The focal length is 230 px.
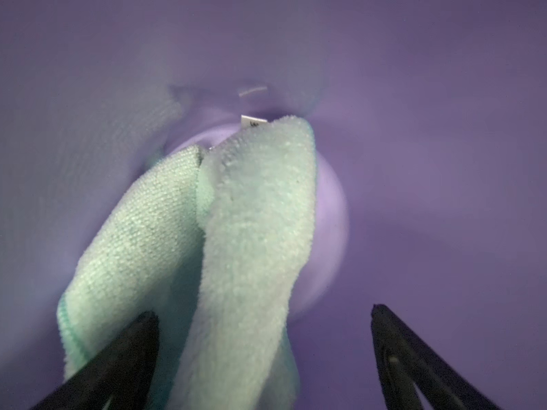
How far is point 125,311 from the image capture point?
3.37 inches

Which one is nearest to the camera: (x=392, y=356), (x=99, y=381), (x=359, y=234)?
(x=99, y=381)

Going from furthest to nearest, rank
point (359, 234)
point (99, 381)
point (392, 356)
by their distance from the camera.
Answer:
point (359, 234)
point (392, 356)
point (99, 381)

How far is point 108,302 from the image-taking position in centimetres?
8.3

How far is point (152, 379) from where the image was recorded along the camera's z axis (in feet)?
0.286

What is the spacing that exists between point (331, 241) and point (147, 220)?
5.06 inches

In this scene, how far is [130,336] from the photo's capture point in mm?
74

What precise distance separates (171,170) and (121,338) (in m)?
0.061

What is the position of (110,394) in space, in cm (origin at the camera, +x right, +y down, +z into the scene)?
(-4.7, 5.0, 6.4)

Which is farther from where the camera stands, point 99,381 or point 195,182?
point 195,182

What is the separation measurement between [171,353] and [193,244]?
0.135ft

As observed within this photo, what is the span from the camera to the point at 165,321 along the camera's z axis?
0.301ft

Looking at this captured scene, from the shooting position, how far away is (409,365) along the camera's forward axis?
0.239 ft

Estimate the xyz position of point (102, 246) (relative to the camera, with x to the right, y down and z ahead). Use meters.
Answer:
(-0.067, 0.015, 0.087)

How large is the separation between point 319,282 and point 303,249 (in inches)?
3.97

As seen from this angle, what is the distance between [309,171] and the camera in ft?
0.307

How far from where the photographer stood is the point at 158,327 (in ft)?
0.289

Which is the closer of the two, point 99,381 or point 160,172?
point 99,381

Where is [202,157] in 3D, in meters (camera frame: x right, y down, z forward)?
(-0.032, -0.020, 0.102)

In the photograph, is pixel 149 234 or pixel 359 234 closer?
pixel 149 234

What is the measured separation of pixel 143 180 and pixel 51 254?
46 millimetres

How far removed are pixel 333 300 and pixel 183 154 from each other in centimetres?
13.8

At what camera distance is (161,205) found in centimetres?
9.5
